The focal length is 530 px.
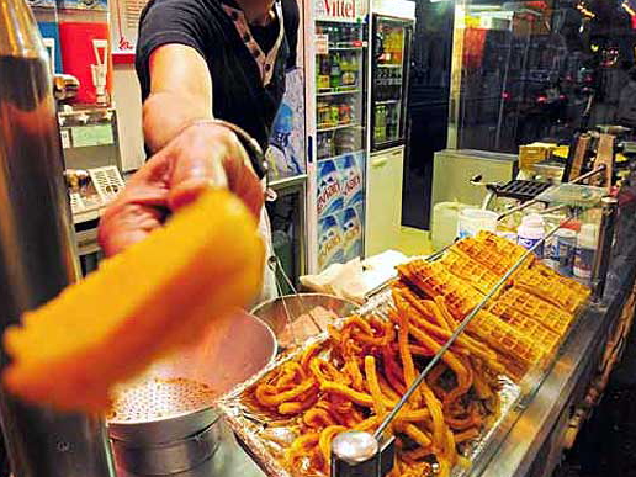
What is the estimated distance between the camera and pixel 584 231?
5.85 feet

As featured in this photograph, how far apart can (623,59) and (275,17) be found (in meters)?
4.79

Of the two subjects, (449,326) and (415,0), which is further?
(415,0)

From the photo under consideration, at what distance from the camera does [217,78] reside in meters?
1.33

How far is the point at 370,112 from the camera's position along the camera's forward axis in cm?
442

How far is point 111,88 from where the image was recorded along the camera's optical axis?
2675mm

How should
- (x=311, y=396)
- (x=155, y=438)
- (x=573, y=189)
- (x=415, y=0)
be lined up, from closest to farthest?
(x=155, y=438), (x=311, y=396), (x=573, y=189), (x=415, y=0)

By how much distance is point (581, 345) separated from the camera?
5.09 feet

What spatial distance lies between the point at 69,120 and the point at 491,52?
175 inches

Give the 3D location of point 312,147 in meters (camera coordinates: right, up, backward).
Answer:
(-0.04, 0.66, -3.82)

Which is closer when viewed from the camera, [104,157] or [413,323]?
[413,323]

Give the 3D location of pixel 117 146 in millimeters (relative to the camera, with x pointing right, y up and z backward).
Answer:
(-1083, 500, -2861)

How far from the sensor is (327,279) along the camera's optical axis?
2088 mm

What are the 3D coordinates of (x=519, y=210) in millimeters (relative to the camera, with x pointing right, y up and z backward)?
(744, 105, -1941)

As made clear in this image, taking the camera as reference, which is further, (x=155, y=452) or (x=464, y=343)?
(x=464, y=343)

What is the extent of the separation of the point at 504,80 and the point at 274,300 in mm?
4815

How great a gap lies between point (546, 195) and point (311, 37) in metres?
2.10

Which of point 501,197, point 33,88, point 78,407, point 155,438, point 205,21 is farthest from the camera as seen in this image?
point 501,197

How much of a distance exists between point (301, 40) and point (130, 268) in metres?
3.51

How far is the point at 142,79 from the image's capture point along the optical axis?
3.97 ft

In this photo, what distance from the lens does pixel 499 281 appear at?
4.21 feet

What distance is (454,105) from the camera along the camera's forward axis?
18.6 ft

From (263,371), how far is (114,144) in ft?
7.22
